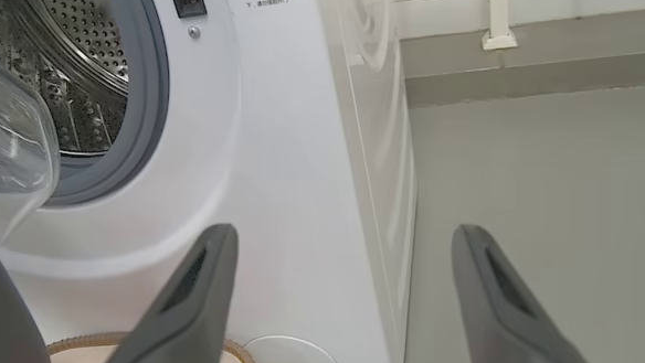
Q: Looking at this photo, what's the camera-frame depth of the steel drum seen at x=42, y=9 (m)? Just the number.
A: 0.85
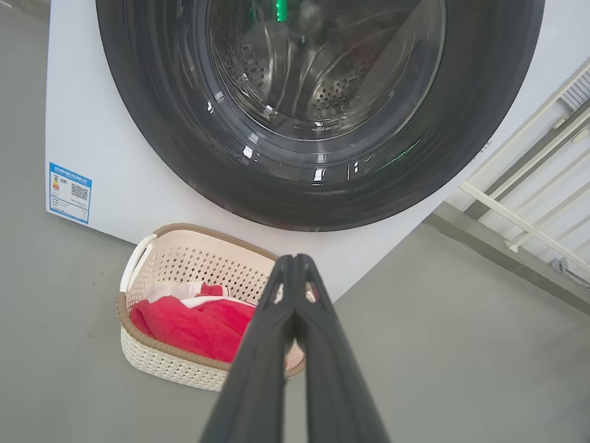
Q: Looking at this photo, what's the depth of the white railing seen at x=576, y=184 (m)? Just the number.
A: 1.43
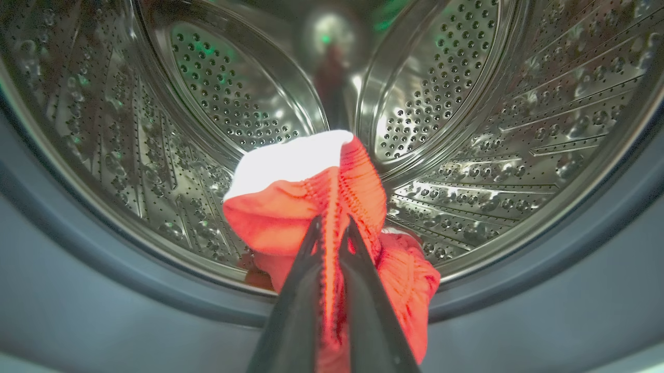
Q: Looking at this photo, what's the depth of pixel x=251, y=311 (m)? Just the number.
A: 0.19
